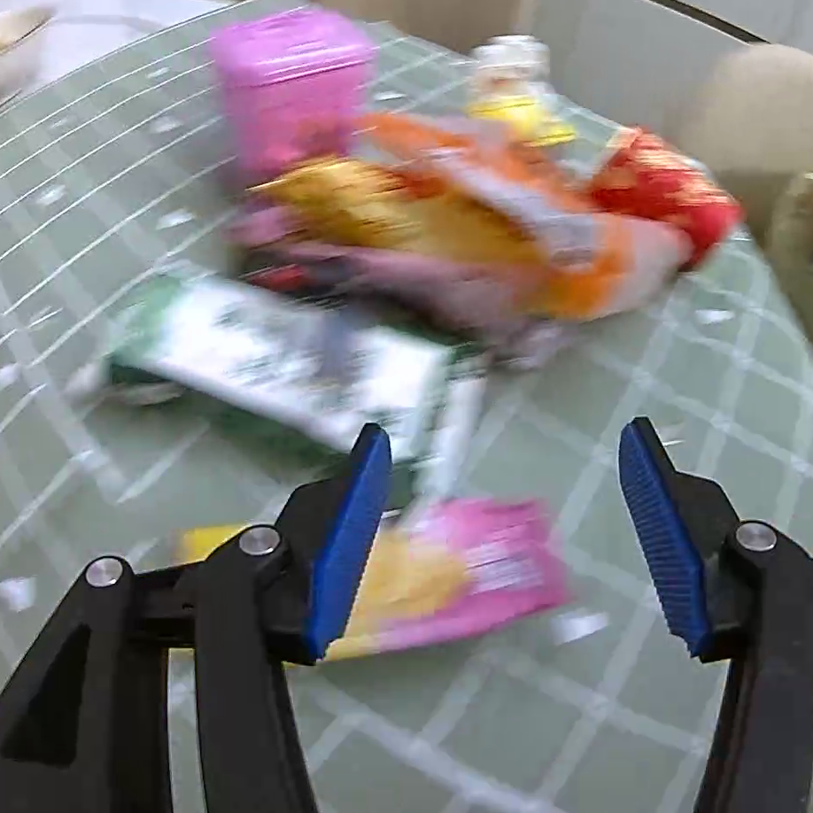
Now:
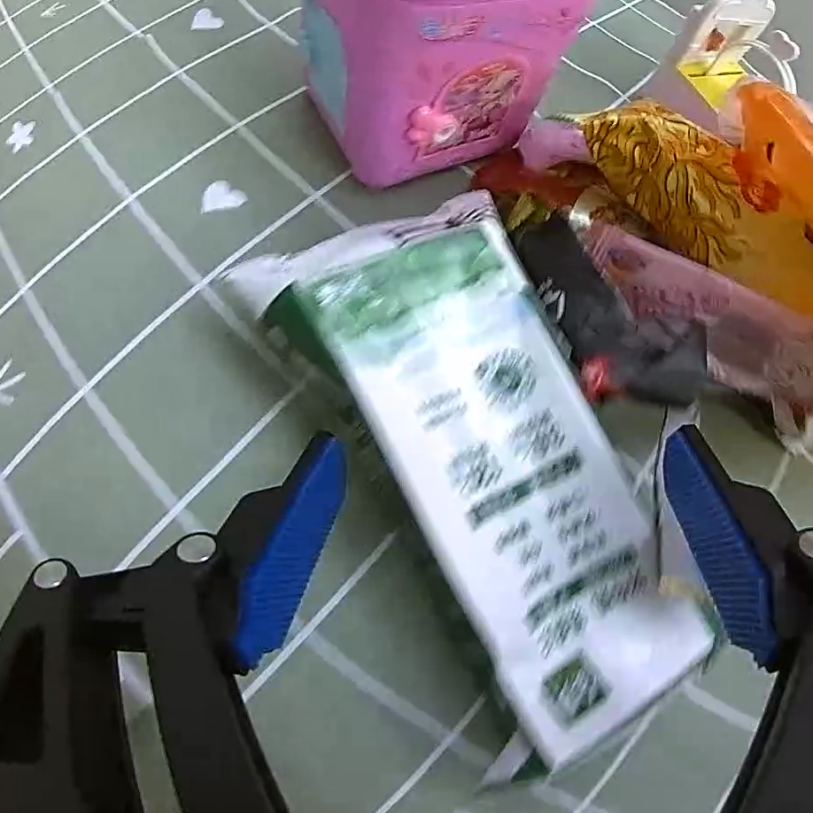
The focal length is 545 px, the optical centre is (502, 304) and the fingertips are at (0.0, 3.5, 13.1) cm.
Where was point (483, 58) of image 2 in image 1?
[293, 120]
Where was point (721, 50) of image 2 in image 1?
[508, 89]
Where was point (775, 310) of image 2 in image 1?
[433, 265]
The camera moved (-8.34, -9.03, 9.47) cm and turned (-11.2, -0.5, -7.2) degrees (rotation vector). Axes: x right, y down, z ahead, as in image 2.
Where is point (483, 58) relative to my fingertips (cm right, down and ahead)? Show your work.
In image 1: (293, 120)
Lens distortion: too large to triangulate
Estimated depth: about 14.2 cm
Right of the camera: about -0.5 cm
Down from the camera: about -6.9 cm
Offset = (right, down, depth) - fingertips = (-0.5, -6.9, 14.2) - (0.0, 3.5, 13.1) = (-0.5, -10.4, 1.1) cm
Would closing now pinch that exact spot? no
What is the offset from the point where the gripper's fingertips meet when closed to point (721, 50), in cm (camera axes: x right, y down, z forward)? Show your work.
In image 1: (508, 89)
Lens distortion: too large to triangulate
Estimated depth: about 22.5 cm
Right of the camera: about 10.5 cm
Down from the camera: about -12.1 cm
Offset = (right, down, depth) - fingertips = (10.5, -12.1, 22.5) - (0.0, 3.5, 13.1) = (10.5, -15.6, 9.4) cm
Would closing now pinch that exact spot? no
